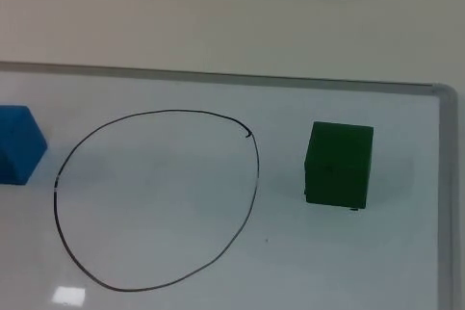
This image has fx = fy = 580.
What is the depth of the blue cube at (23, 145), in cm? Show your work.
Actual size ≈ 6.7 cm
Opposite edges: (23, 106), (23, 184)
Size in pixels = 184 − 106 = 78 px
Depth = focal length × actual size ÷ size in pixels = 580 × 6.7 ÷ 78 = 49.8 cm
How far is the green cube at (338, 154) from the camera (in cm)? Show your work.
Actual size ≈ 6.7 cm
Opposite edges: (334, 205), (341, 123)
Size in pixels = √((341 − 334)² + (205 − 123)²) = 82 px
Depth = focal length × actual size ÷ size in pixels = 580 × 6.7 ÷ 82 = 47.4 cm
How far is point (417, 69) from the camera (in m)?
0.603
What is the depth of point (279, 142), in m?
0.538
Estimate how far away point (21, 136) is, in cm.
50.7
